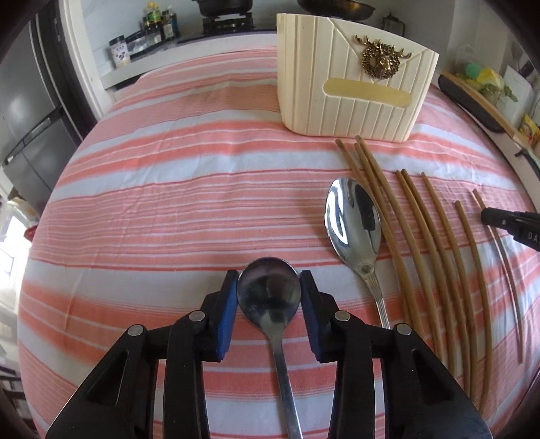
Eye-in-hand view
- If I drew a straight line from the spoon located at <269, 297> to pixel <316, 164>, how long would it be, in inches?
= 4.9
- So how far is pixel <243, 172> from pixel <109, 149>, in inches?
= 7.9
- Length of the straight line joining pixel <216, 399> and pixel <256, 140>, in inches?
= 8.4
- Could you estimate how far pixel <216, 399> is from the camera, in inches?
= 3.3
